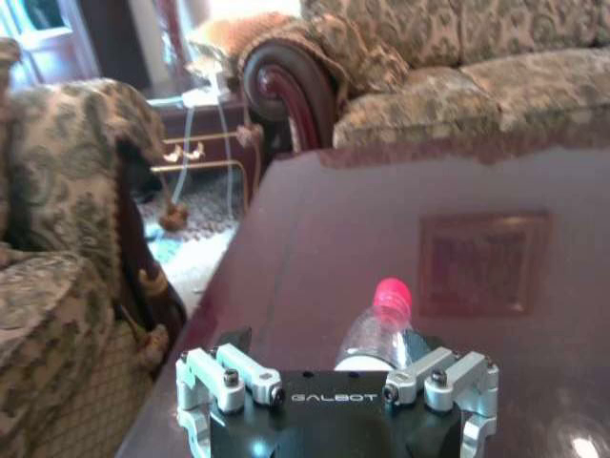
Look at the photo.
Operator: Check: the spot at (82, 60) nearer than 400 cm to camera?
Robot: Yes
